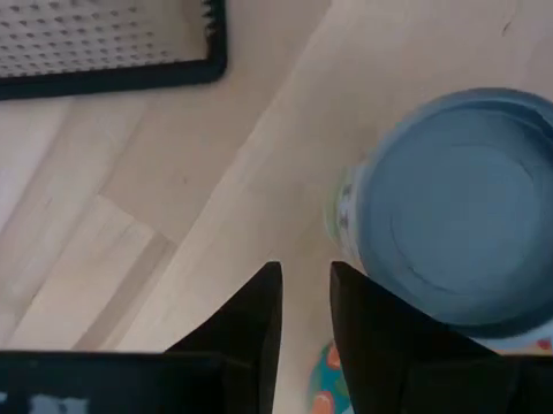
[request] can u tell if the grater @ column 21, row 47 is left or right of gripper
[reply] left
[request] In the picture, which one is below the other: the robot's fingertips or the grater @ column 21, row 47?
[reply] The robot's fingertips.
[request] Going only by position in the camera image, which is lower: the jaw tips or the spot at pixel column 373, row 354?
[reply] The spot at pixel column 373, row 354.
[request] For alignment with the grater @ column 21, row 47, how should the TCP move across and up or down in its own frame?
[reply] 104 millimetres left; 66 millimetres up.
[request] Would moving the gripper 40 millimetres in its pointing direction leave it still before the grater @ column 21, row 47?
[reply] Yes.
